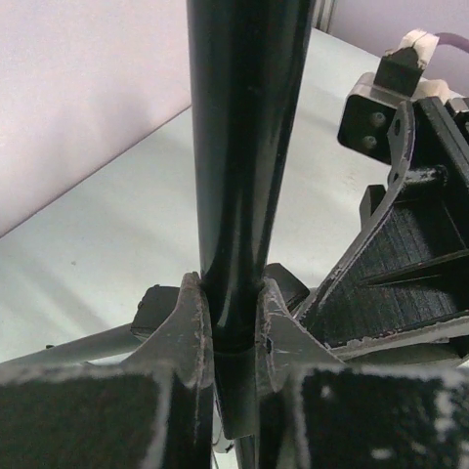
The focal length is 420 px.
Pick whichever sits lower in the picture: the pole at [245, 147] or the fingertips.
the fingertips

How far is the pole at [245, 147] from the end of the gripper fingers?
3.2 inches

